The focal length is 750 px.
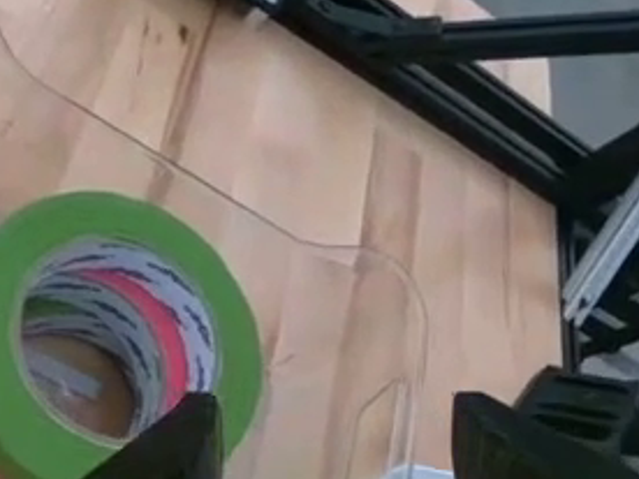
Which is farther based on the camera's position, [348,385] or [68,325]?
[348,385]

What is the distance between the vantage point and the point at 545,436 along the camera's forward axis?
8.8 centimetres

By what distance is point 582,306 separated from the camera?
599mm

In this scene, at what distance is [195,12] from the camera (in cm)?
49.1

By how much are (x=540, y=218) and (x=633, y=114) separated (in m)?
2.654

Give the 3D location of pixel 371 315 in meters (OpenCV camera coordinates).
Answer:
(0.032, 0.048, 0.469)

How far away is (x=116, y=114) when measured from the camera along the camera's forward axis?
1.372 ft

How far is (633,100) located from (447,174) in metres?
2.797

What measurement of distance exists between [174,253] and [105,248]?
28mm

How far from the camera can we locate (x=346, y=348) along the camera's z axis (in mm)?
445

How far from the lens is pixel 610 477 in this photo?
76mm

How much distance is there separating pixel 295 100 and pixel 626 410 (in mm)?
345

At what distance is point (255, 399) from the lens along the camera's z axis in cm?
29.5

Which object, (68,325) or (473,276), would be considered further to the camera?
(473,276)

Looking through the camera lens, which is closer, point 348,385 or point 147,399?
point 147,399

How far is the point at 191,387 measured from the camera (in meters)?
0.302

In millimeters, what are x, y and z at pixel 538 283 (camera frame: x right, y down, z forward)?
(169, 35, 593)
